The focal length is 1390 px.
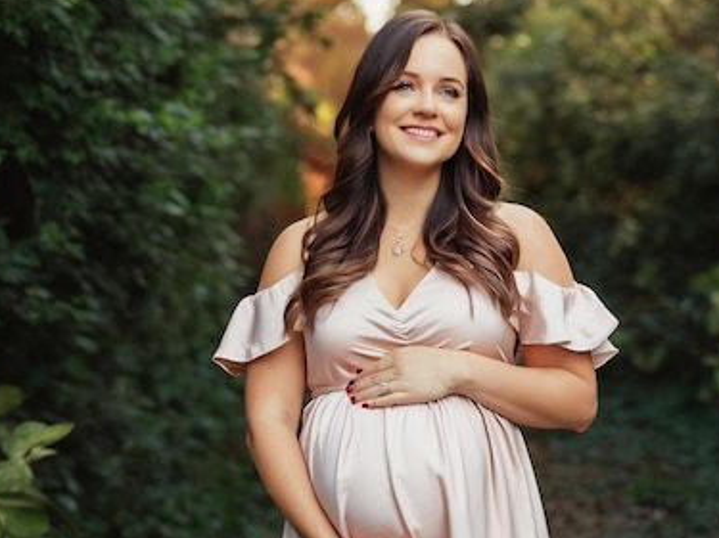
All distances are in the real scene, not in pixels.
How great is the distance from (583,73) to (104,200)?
834 cm

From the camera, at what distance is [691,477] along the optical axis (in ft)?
26.1

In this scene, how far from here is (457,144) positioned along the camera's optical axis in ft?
8.58

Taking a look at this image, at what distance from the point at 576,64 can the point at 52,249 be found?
9039 mm

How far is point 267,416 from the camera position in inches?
101

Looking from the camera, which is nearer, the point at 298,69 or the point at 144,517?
the point at 144,517

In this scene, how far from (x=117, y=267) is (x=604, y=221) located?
777 centimetres

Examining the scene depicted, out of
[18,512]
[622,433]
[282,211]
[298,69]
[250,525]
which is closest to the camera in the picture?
[18,512]

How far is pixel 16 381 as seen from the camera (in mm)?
4848

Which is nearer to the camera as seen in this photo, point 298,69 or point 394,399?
point 394,399

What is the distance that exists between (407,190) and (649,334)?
27.6 feet

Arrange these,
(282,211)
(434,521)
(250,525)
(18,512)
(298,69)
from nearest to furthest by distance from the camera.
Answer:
1. (434,521)
2. (18,512)
3. (250,525)
4. (282,211)
5. (298,69)

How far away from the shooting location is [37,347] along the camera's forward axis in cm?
489

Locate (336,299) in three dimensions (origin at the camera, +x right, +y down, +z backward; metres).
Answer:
(-0.04, 0.06, -2.52)

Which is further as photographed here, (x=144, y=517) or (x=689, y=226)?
(x=689, y=226)

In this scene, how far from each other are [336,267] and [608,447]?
23.5 feet

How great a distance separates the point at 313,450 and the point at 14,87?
6.91ft

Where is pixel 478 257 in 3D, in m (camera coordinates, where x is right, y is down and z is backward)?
(0.21, -0.02, -2.51)

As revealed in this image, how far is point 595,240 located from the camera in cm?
1244

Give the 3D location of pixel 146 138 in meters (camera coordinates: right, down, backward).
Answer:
(-0.81, -0.50, -5.35)

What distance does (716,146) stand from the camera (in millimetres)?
9614

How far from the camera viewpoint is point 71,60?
438 centimetres

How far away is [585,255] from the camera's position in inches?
497
